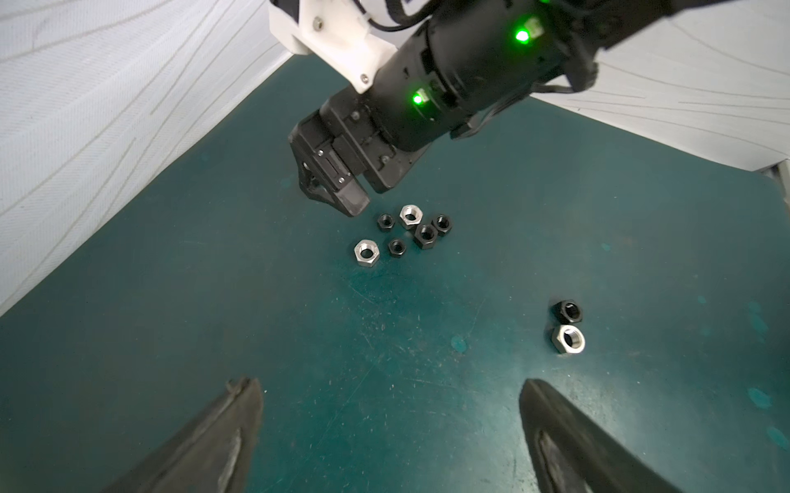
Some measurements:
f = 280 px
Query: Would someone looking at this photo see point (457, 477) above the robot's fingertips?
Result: No.
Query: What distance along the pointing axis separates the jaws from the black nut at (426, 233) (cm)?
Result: The black nut at (426, 233) is 20.9 centimetres ahead.
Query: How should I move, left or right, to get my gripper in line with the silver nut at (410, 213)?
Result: Right, as far as I can tell.
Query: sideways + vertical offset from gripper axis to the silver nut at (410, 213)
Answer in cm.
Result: Move 2.1 centimetres to the right and 2.8 centimetres down.
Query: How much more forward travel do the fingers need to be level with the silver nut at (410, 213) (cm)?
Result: 22.7 centimetres forward.
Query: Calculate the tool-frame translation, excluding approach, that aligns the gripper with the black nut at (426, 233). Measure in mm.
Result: In the end effector's frame, pointing the fingers straight at the black nut at (426, 233) calls for a shift of 39 millimetres to the right and 43 millimetres down.
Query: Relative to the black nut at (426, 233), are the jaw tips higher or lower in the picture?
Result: The jaw tips are lower in the picture.
